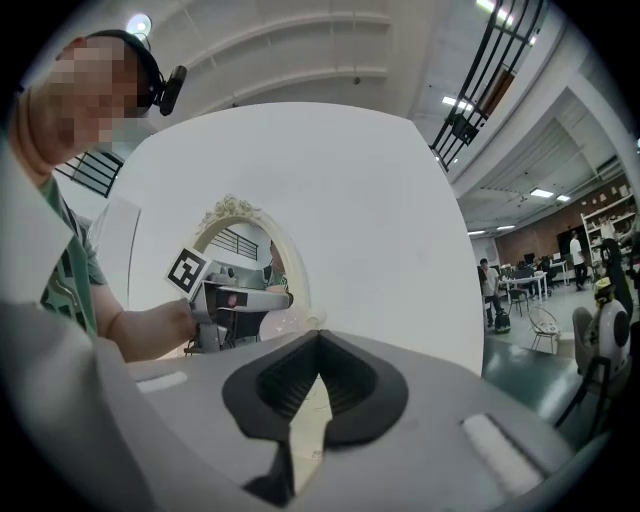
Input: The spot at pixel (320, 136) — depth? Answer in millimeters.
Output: 564
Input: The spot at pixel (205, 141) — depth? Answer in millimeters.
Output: 614
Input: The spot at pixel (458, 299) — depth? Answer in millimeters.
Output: 396
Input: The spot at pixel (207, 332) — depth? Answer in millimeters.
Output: 175
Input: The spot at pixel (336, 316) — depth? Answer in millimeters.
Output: 406
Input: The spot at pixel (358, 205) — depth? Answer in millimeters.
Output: 480
